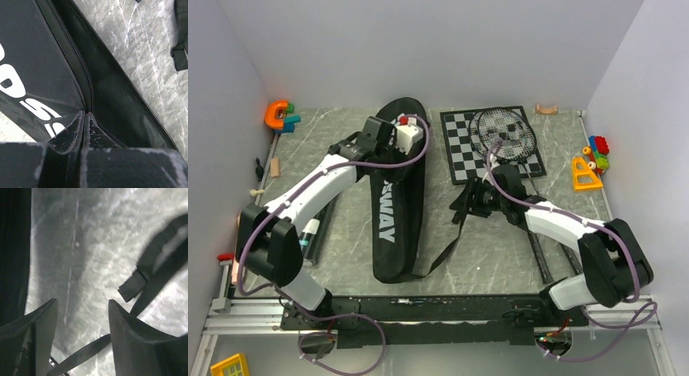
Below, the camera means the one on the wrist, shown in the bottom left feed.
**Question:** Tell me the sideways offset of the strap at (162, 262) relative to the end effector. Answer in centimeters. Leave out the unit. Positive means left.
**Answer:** -8.0

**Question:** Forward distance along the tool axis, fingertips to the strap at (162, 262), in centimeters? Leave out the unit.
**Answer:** 4.2

